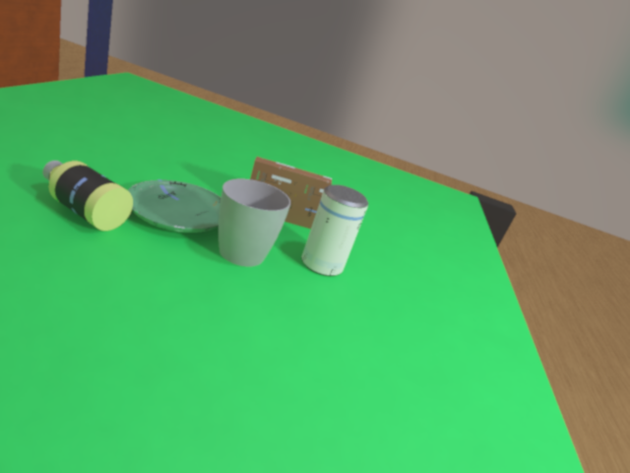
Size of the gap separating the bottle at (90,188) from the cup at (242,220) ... 4.6 inches
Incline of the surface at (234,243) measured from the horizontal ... 79 deg
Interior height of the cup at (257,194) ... 3.6 inches
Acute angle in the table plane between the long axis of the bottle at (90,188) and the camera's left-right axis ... 31 deg
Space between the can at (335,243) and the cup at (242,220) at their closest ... 1.7 inches
